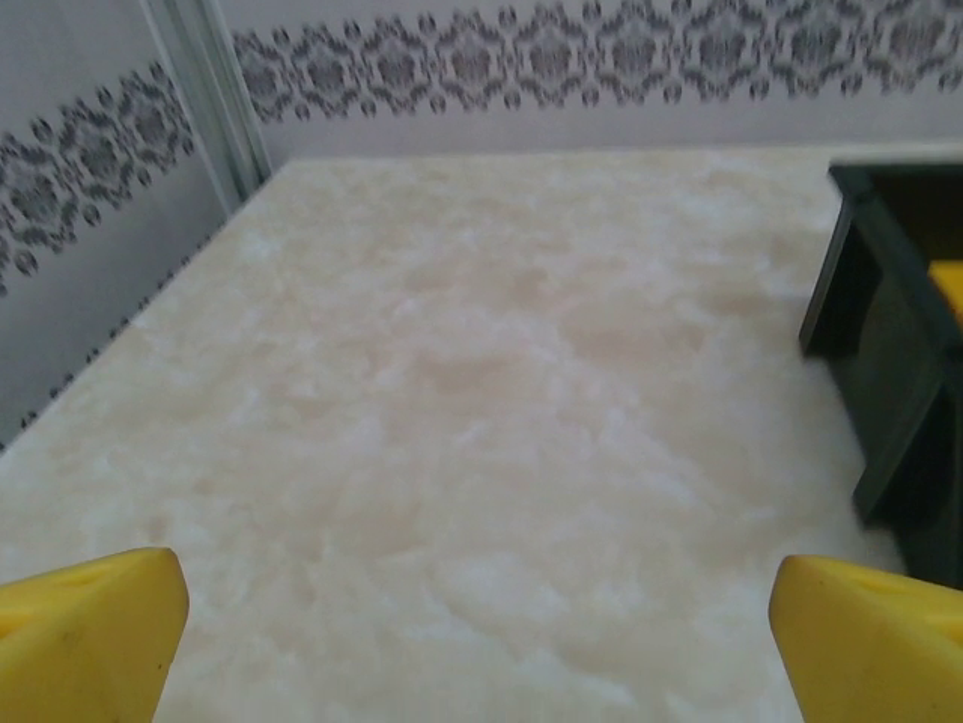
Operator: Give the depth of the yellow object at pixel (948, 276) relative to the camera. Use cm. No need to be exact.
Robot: 25 cm.
